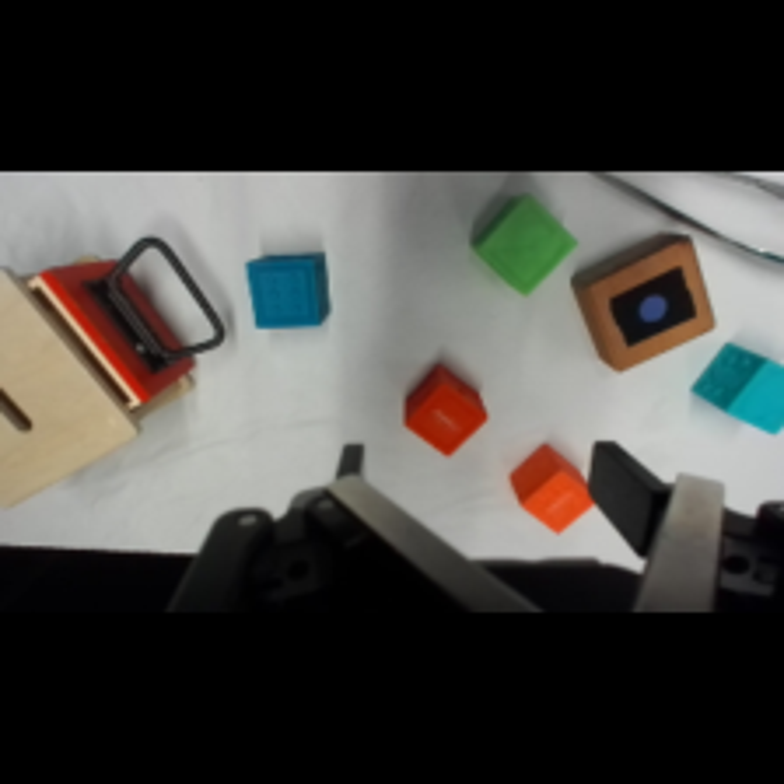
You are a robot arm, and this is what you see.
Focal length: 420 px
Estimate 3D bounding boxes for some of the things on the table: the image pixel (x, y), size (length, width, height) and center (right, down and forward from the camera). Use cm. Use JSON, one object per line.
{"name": "orange cube", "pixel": [544, 484], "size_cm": [6.0, 5.9, 5.3], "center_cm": [16.1, 9.2, 43.0]}

